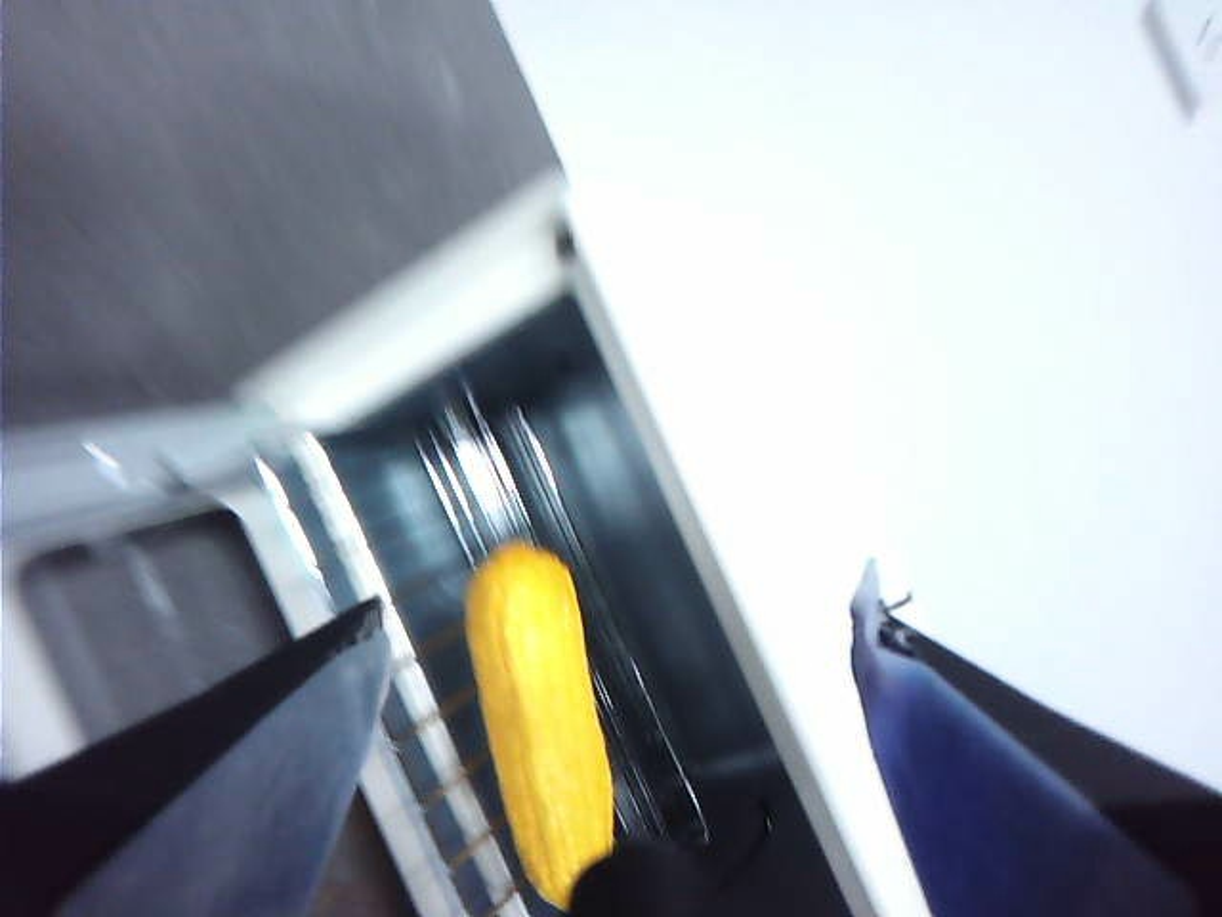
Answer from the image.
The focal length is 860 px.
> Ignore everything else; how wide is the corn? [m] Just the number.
0.042
